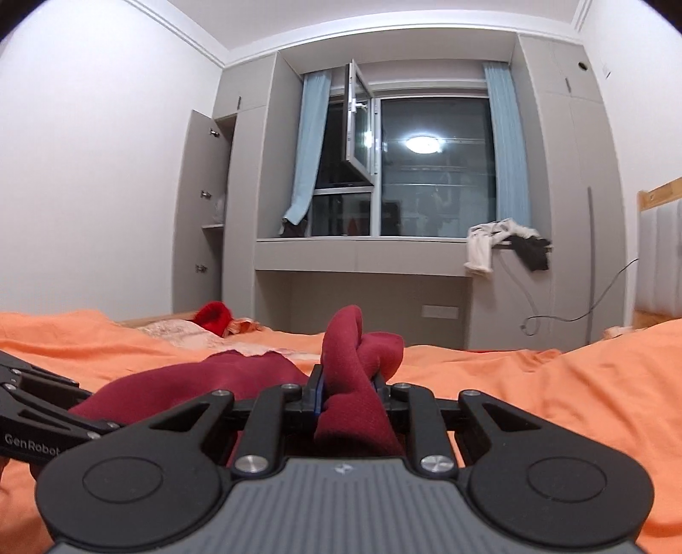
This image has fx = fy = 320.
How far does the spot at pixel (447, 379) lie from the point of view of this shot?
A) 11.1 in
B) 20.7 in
B
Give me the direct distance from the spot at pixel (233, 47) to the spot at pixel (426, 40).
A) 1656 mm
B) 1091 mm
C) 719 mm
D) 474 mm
A
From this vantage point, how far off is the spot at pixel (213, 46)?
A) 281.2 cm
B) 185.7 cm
B
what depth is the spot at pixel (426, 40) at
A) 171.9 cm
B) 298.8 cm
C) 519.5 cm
A
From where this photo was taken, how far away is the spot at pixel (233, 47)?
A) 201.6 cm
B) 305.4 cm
A
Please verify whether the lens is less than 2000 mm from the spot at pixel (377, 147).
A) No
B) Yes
A
